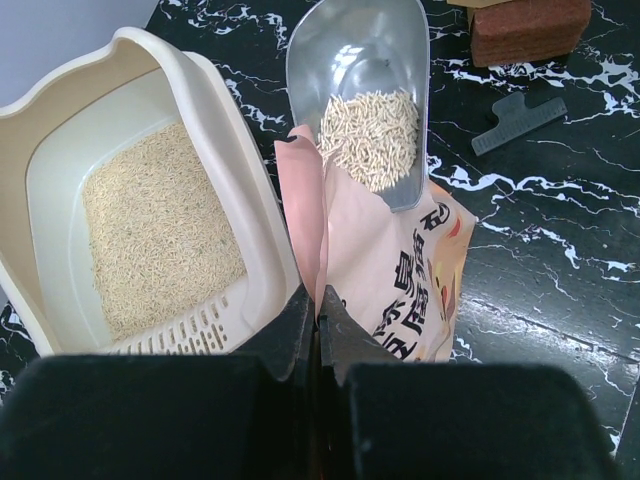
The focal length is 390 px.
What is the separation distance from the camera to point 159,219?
1.556 ft

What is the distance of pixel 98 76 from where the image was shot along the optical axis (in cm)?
40.7

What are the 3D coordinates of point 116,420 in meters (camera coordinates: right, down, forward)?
(-0.016, 0.014, 0.031)

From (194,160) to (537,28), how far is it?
397 mm

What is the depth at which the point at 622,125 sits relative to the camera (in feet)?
1.251

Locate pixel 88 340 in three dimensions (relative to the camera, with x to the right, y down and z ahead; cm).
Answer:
(-25.8, 10.7, 42.7)

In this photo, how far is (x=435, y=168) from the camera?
0.419 m

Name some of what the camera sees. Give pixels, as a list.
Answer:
- metal scoop [365,90]

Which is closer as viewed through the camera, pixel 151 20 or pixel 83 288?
pixel 83 288

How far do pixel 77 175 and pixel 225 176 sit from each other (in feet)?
0.979

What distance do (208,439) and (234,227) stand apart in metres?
0.312

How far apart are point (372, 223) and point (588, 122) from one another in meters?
0.353

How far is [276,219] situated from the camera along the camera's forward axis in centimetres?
35.9

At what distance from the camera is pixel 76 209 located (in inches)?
19.79

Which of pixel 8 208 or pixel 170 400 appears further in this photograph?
pixel 8 208

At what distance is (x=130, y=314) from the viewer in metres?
0.459

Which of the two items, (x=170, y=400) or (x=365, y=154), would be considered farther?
(x=365, y=154)

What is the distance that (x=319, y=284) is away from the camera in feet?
0.404
